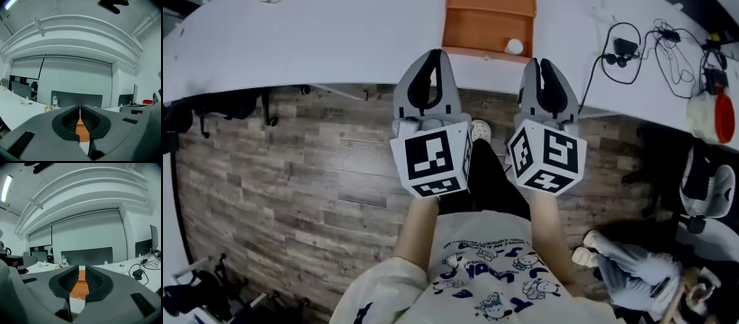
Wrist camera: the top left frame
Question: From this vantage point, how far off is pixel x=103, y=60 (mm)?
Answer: 1119mm

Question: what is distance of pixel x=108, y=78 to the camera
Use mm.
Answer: 1110mm

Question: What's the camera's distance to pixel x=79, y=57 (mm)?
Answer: 1070mm

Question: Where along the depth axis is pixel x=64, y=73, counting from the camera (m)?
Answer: 0.999m

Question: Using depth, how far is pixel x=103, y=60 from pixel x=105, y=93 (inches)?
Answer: 32.5in

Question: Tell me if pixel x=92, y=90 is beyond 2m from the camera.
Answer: no

